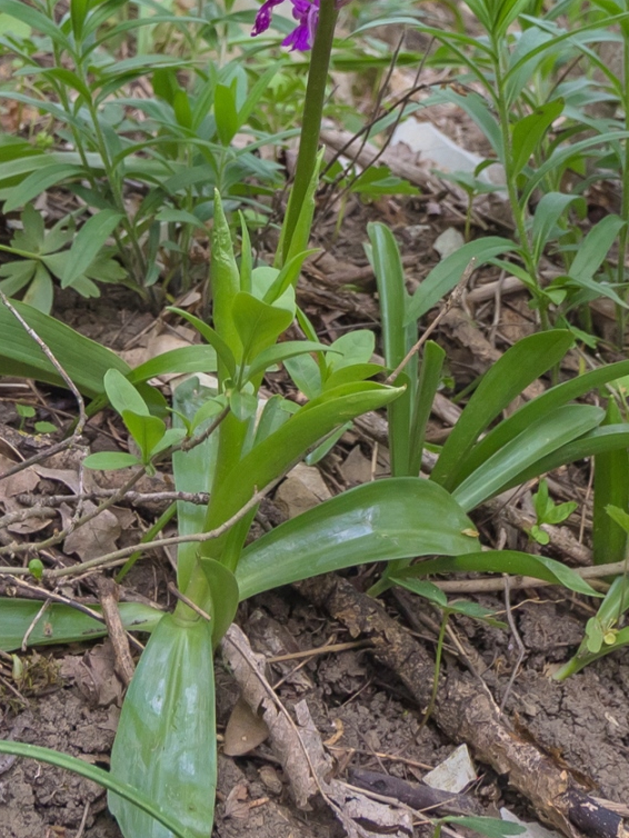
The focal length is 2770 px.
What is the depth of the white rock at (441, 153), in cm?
112.4
